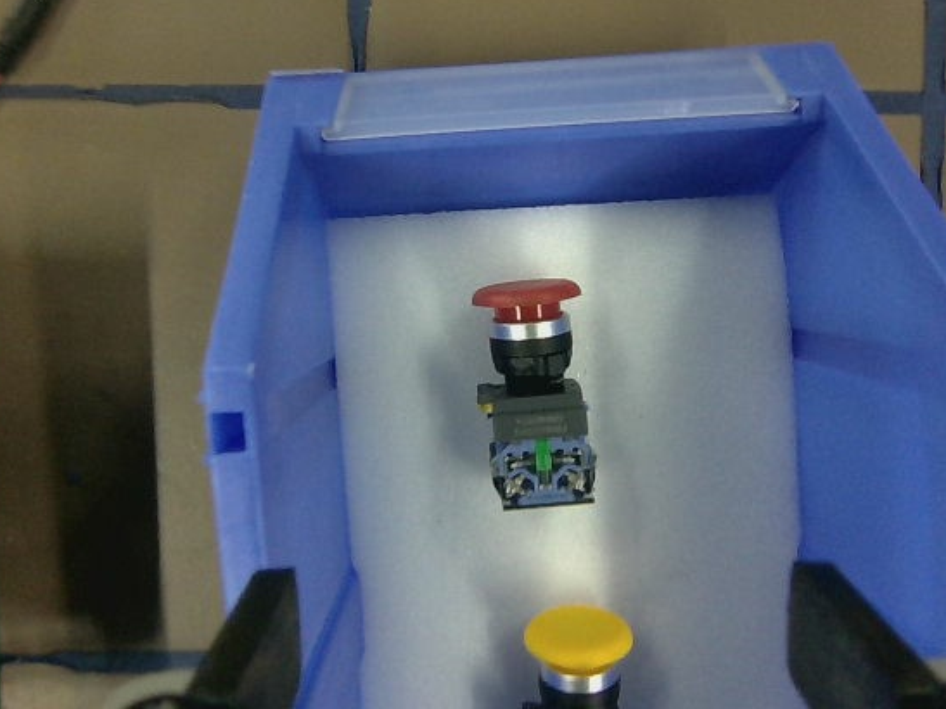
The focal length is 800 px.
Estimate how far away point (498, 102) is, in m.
0.275
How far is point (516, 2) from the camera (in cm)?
33.0
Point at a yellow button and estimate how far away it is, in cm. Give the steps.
Location: (581, 640)
Opposite edges: (524, 640), (632, 640)
Size in pixels = 632 - 524 = 108 px
Actual size ~ 3.9 cm
Depth = focal length * actual size / size in pixels = 800 * 3.9 / 108 = 28.9 cm
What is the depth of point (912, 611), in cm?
24.5
